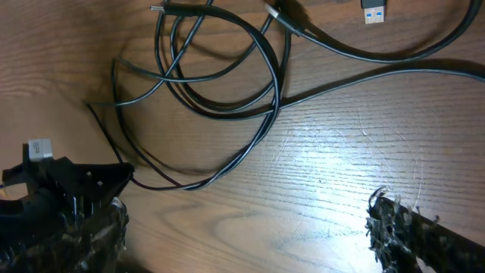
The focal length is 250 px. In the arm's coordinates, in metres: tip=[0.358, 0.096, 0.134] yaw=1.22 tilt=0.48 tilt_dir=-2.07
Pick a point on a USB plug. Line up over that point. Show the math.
USB plug: pixel (376, 14)
Where the gripper would land: (316, 123)
Error right in the picture ≈ 0.032 m
Error up in the picture ≈ 0.085 m
Picture right, in the arm's axes = (cos(yaw), sin(yaw)) = (cos(1.22), sin(1.22)) = (0.344, 0.939)
Picture up, in the arm's axes = (-sin(yaw), cos(yaw)) = (-0.939, 0.344)
Move = error right · picture right + error up · picture up = 0.032 · (0.344, 0.939) + 0.085 · (-0.939, 0.344) = (-0.069, 0.059) m
Goal = tip + move = (0.358, 0.096) + (-0.069, 0.059) = (0.289, 0.155) m
Distance to move = √((-0.069)² + 0.059²) = 0.091 m
Lined up before moving (within 0.02 m)? 0.091 ≥ 0.02, so no
